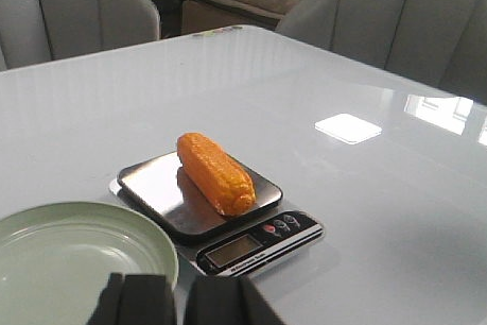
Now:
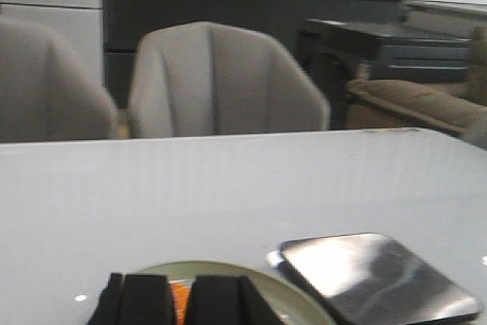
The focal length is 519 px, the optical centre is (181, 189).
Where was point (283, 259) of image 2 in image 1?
[123, 186]
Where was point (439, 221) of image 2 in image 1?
[256, 119]
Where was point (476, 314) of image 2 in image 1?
[279, 200]
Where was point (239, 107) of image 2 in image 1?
[70, 23]
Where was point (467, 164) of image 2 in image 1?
[280, 58]
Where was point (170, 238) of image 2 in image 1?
[16, 182]
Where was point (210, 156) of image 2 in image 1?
[46, 86]
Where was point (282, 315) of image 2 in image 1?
[126, 237]
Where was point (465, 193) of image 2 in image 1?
[277, 88]
